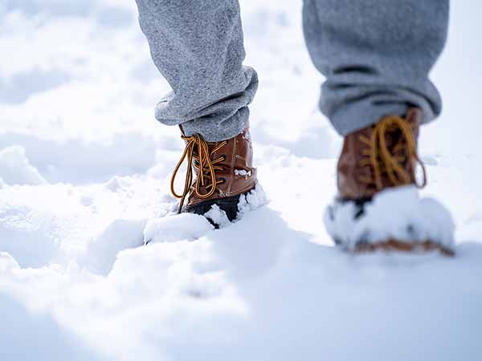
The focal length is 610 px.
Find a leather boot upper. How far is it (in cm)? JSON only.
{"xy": [217, 168], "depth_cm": 116.9}
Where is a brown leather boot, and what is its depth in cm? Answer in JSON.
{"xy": [381, 170], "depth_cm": 87.1}
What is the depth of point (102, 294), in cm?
86.1
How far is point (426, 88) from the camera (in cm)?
87.7
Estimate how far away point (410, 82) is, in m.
0.86
